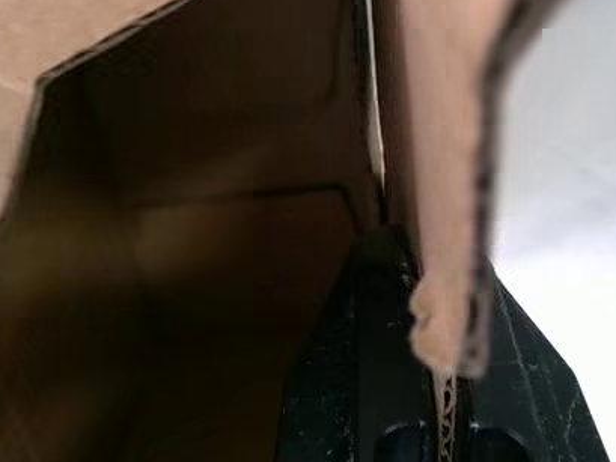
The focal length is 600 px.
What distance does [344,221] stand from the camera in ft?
0.415

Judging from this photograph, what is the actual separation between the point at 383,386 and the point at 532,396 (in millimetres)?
16

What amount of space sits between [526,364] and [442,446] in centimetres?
1.4

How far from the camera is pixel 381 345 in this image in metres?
0.068

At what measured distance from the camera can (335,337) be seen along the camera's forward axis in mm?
70

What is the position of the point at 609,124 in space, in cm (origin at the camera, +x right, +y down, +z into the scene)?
(8.0, -2.8, 15.1)

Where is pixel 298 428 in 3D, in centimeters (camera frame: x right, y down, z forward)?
(-0.1, 2.0, 6.2)

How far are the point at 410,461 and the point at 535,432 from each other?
13 millimetres

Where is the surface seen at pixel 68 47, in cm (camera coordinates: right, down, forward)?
(-2.2, -1.7, 5.4)

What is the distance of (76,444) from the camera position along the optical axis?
4.45 inches

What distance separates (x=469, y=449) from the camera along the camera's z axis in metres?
0.061

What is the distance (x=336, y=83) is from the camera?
0.111 meters

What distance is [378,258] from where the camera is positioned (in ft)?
0.259

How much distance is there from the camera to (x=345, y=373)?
65 millimetres

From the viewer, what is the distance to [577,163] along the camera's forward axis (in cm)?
15.8
